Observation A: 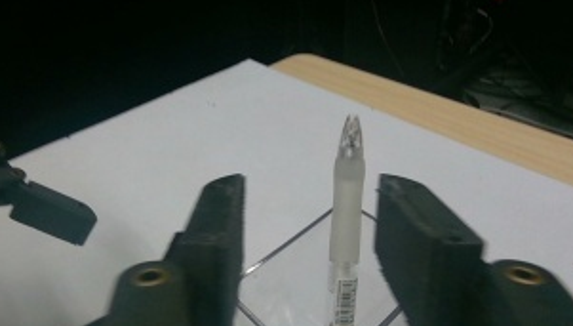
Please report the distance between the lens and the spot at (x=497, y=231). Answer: ~28 cm
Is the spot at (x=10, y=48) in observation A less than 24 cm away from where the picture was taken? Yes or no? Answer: no
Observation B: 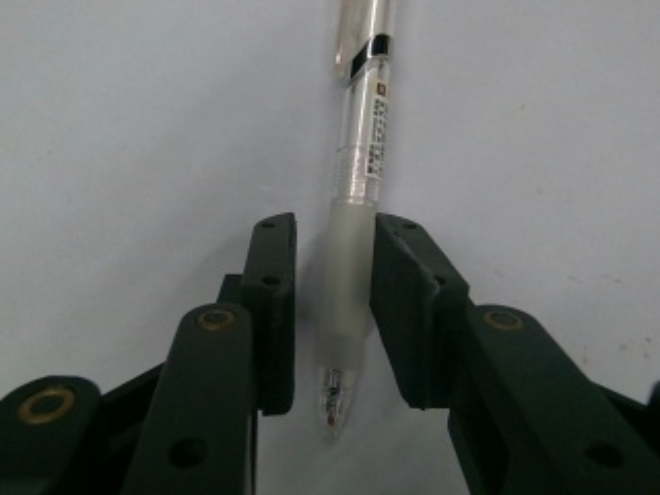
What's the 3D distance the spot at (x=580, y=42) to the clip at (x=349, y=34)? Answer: ~6 cm
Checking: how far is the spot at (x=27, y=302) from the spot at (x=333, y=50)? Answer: ~11 cm
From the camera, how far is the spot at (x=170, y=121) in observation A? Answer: ~43 cm
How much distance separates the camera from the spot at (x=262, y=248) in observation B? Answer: ~9 cm
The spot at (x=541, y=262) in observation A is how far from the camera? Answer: ~26 cm
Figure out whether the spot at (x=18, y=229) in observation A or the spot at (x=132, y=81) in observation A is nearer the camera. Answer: the spot at (x=18, y=229) in observation A
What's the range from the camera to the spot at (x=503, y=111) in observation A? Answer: ~153 cm
